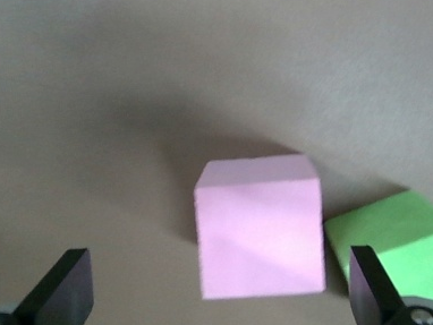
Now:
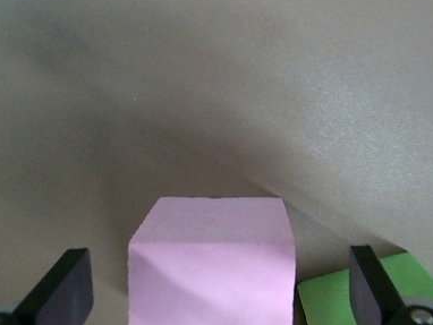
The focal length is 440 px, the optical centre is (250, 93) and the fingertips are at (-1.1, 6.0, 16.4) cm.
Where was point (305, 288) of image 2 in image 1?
[330, 224]
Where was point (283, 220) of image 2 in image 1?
[309, 172]
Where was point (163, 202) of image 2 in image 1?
[212, 164]
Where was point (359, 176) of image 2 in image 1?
[366, 131]
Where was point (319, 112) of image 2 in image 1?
[329, 83]
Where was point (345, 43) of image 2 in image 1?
[345, 26]
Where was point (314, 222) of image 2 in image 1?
[333, 171]
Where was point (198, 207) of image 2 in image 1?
[240, 167]
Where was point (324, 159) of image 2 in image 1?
[337, 120]
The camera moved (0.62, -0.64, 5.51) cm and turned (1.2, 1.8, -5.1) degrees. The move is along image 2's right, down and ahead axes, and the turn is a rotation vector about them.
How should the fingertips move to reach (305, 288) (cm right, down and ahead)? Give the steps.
In image 1: (330, 224)
Lens distortion: small
Corrected for the turn = (330, 224) rotated by (-1.2, -1.8, 5.1) degrees = (304, 239)
Disparity in y = 239 - 288 = -49 px
Pixels from centre = 239 - 93 = 146 px
Depth = (focal length * move down - pixels from centre * move ahead) / disparity = (440 * (-0.64) - 146 * 5.51) / (-49) = (-281.6 - 804.46) / (-49) = -1086.06 / (-49) = 22.2 cm
Right of the camera = (x - centre x) * depth / focal length = (305 - 250) * 22.2 / 440 = 2.8 cm
Down from the camera = (y - centre y) * depth / focal length = (288 - 93) * 22.2 / 440 = 9.8 cm
Offset = (right, down, depth) - fingertips = (2.8, 9.8, 22.2) - (-1.1, 6.0, 16.4) = (3.9, 3.8, 5.8) cm
Between the fingers? no
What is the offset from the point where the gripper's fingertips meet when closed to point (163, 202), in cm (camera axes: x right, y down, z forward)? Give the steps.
In image 1: (212, 164)
Lens distortion: small
Corrected for the turn = (212, 164) rotated by (-1.2, -1.8, 5.1) degrees = (191, 169)
Disparity in y = 169 - 202 = -33 px
Pixels from centre = 169 - 93 = 76 px
Depth = (focal length * move down - pixels from centre * move ahead) / disparity = (440 * (-0.64) - 76 * 5.51) / (-33) = (-281.6 - 418.76) / (-33) = -700.36 / (-33) = 21.2 cm
Right of the camera = (x - centre x) * depth / focal length = (163 - 250) * 21.2 / 440 = -4.2 cm
Down from the camera = (y - centre y) * depth / focal length = (202 - 93) * 21.2 / 440 = 5.3 cm
Offset = (right, down, depth) - fingertips = (-4.2, 5.3, 21.2) - (-1.1, 6.0, 16.4) = (-3.1, -0.7, 4.8) cm
Between the fingers? no
